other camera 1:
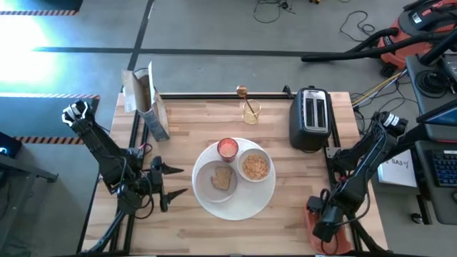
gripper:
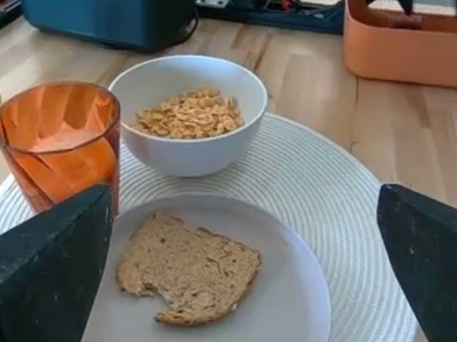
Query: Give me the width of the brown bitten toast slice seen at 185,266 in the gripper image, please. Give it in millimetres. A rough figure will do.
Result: 97
